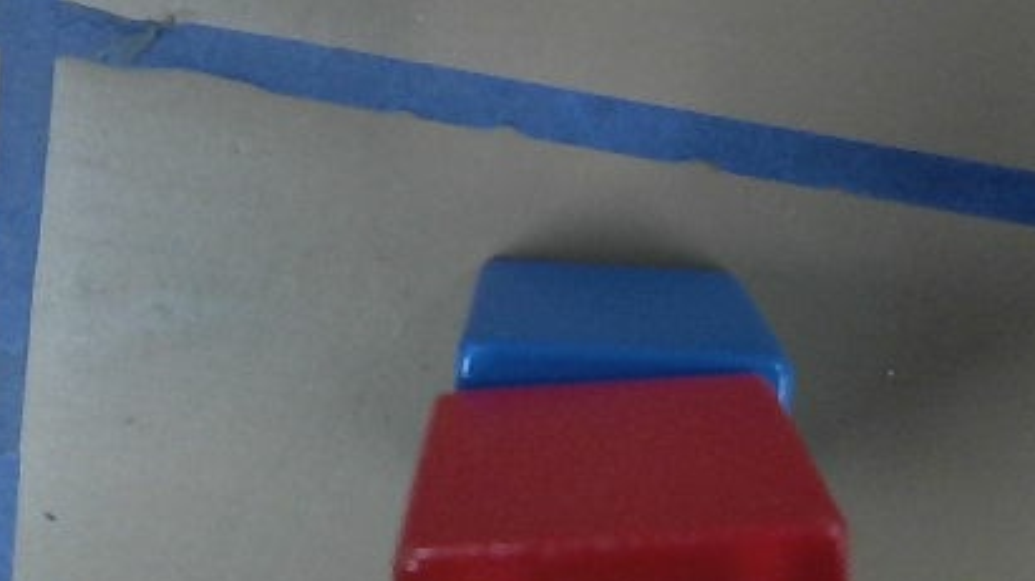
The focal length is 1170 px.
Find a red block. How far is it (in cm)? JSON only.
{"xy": [620, 567], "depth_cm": 12.9}
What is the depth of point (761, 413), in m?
0.159
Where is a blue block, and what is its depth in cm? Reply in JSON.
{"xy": [552, 323], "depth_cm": 18.2}
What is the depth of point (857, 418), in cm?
22.4
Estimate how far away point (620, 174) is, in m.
0.212
